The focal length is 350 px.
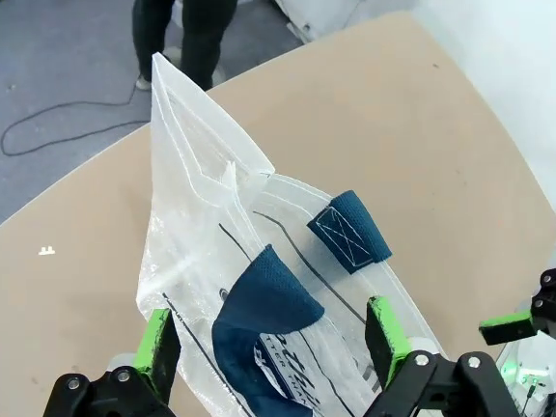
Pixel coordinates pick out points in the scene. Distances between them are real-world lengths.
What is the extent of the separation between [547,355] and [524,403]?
122mm

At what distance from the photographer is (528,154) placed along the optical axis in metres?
1.048

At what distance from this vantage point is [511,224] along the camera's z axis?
1.704 feet

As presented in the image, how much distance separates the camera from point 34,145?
1200 mm

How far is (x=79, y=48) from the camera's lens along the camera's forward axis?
4.550 feet

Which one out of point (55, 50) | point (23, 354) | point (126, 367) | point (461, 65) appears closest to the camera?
point (126, 367)

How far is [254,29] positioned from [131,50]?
0.639 metres

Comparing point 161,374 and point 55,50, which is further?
point 55,50

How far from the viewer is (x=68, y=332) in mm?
318

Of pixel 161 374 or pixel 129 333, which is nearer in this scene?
pixel 161 374

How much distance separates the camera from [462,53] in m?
1.070

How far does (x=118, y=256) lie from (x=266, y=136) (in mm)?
234

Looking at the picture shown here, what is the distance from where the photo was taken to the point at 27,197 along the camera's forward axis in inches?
44.42

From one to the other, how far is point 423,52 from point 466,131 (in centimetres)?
18.0

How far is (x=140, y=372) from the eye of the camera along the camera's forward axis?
96 millimetres

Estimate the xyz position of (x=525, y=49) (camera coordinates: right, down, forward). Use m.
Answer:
(0.793, -0.535, 0.849)

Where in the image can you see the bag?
(221, 261)

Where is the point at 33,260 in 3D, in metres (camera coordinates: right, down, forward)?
(-0.281, 0.054, 0.329)
